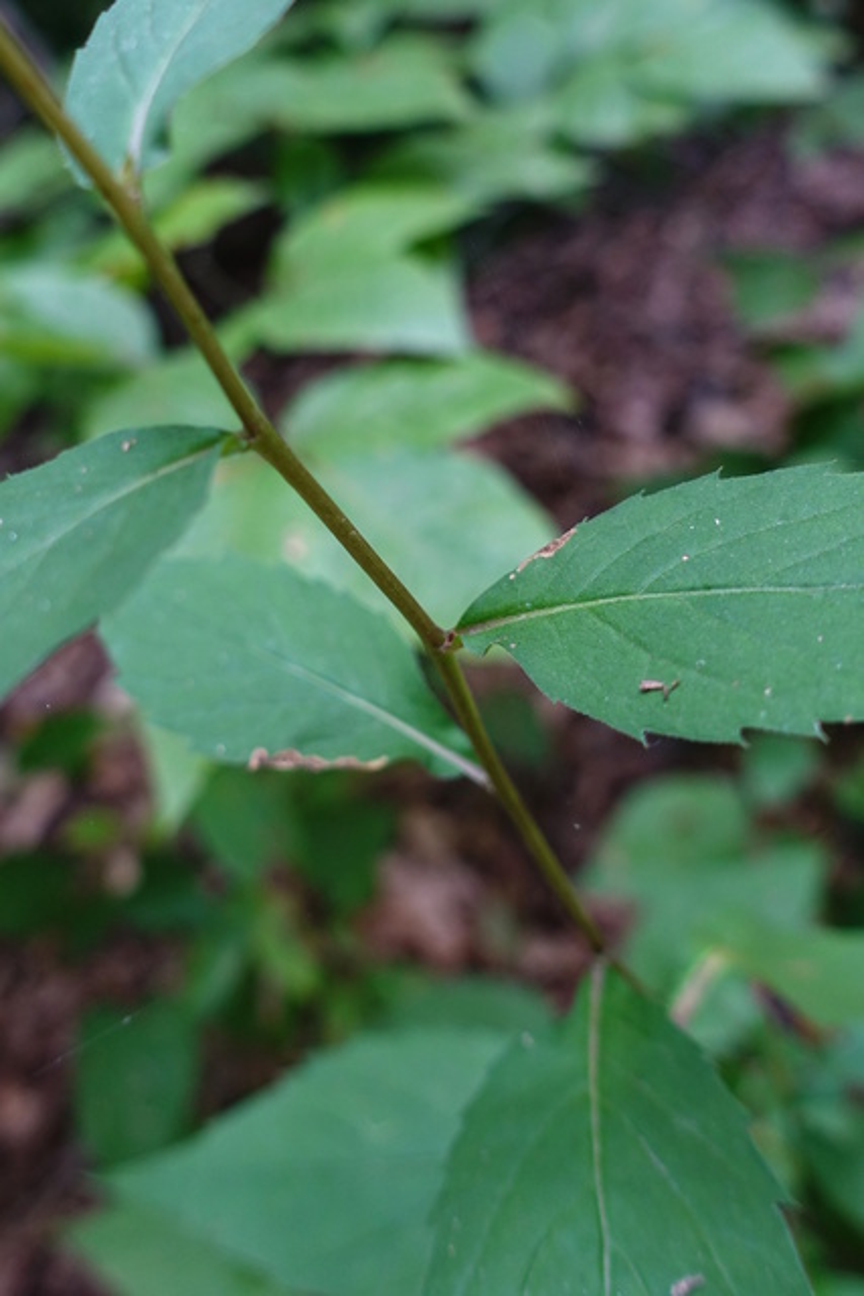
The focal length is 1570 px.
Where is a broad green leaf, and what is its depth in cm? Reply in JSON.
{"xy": [274, 669], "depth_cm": 22.3}
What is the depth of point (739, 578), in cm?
17.6
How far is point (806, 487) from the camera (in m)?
0.17
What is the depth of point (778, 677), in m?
0.17
